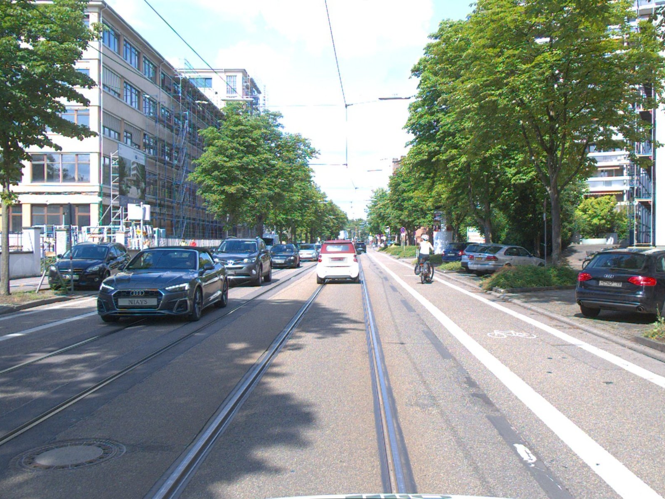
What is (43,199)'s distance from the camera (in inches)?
2322

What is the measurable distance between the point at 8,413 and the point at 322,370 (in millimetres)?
3424

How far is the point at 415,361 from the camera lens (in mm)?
8646

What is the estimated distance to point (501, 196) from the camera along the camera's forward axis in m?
42.2

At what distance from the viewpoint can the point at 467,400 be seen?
656 cm

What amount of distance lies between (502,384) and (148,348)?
207 inches

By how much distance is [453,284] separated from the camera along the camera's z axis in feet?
81.8

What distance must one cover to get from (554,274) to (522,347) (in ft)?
50.2

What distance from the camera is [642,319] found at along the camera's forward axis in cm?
1343

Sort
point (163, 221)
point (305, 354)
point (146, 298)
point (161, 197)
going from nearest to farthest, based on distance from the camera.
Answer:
point (305, 354), point (146, 298), point (161, 197), point (163, 221)

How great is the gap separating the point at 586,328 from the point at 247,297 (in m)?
9.55

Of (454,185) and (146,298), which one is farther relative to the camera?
(454,185)

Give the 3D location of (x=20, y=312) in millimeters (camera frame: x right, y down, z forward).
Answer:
(-7474, 1422, 16442)

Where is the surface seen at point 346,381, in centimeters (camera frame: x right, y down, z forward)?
(15, 138, 740)

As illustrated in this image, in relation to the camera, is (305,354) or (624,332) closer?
(305,354)

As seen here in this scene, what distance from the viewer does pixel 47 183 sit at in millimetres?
59290

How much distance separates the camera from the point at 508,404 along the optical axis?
255 inches

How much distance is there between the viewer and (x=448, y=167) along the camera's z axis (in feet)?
137

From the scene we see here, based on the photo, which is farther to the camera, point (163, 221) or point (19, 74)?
point (163, 221)

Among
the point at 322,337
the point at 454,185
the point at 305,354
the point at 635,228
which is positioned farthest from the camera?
the point at 454,185

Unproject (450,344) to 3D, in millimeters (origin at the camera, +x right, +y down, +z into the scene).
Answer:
(1813, 1383, 10235)

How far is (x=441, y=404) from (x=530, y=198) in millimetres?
40026

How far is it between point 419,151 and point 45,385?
31869 mm
